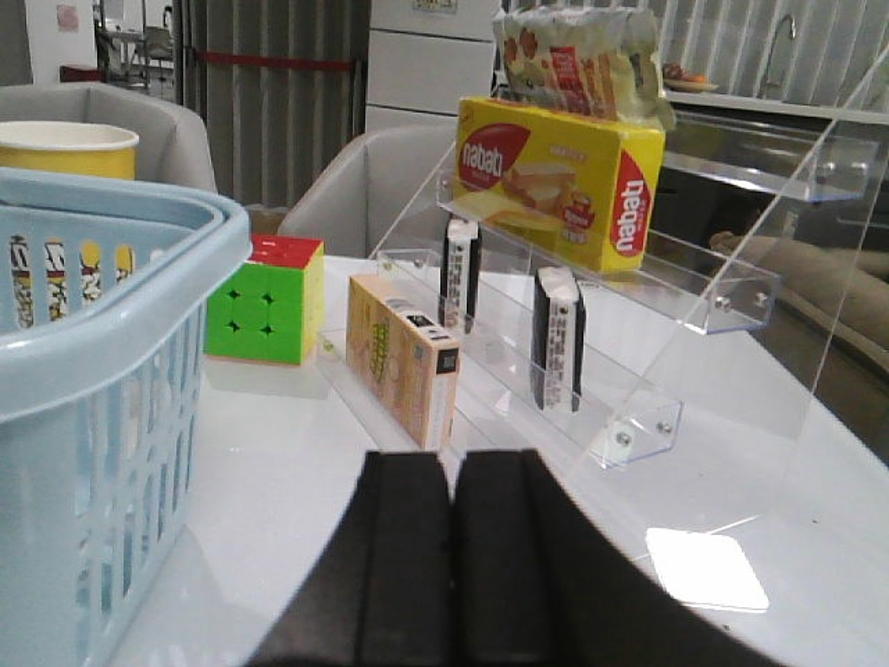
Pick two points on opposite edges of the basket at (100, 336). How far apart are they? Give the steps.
Real size: about 22.3 cm
Edge pixels: (125, 181), (125, 630)
Apparent size = 630 - 181 = 449 px
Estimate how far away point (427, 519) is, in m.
0.10
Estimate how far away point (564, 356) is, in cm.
39.9
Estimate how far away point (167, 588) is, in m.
0.36
